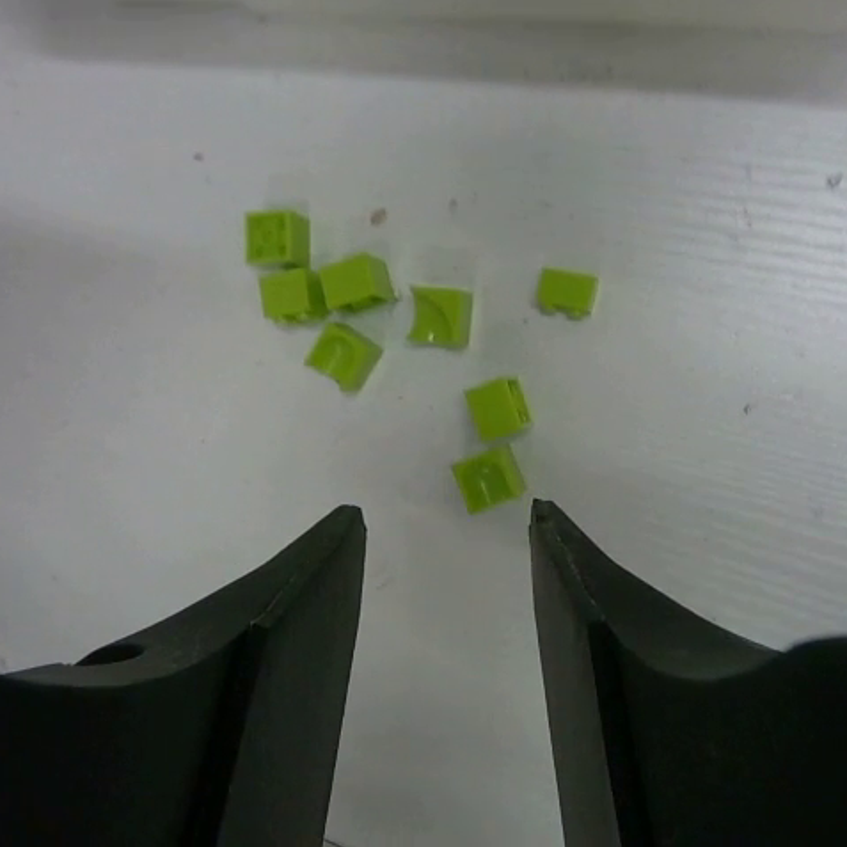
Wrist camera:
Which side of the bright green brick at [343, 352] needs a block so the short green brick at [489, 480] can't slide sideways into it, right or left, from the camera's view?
right

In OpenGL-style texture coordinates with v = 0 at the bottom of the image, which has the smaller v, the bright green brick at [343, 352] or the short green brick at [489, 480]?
the short green brick

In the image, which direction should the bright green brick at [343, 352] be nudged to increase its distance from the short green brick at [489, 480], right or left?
left

